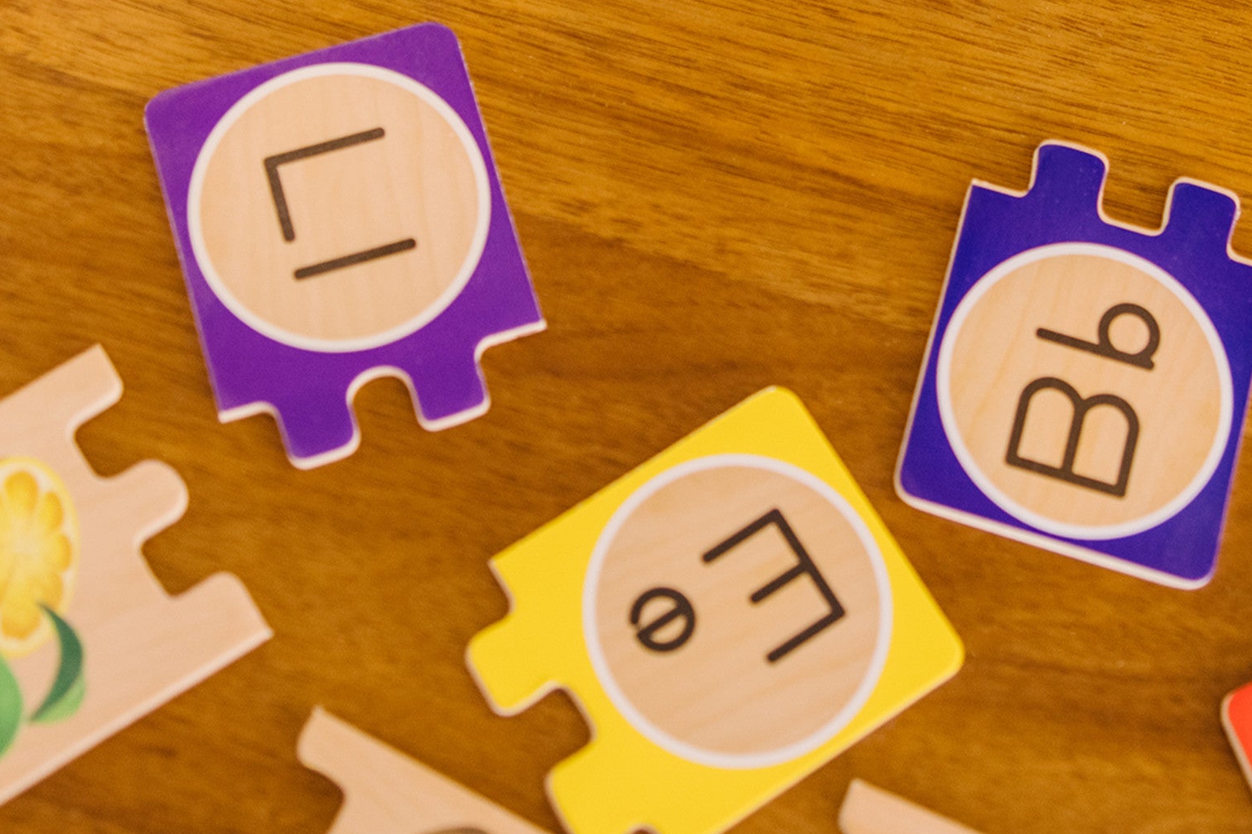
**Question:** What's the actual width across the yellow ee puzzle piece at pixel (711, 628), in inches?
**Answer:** 2.0

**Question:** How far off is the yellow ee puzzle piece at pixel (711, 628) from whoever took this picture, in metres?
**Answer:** 0.411

